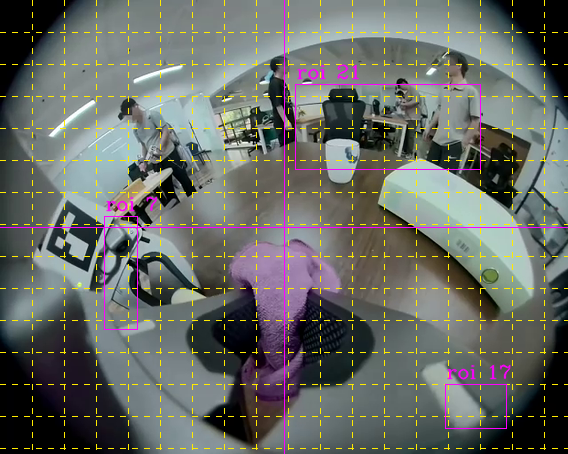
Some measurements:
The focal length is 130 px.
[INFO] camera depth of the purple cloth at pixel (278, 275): 3.4 inches
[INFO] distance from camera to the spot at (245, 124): 162.1 inches
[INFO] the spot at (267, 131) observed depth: 110.7 inches
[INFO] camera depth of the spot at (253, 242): 9.0 inches
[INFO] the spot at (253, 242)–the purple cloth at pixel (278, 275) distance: 6.0 inches
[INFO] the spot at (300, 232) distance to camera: 9.0 inches
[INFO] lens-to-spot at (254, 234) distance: 9.6 inches
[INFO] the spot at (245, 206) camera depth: 12.2 inches
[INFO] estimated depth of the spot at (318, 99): 145.2 inches
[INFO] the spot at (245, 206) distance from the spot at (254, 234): 3.8 inches
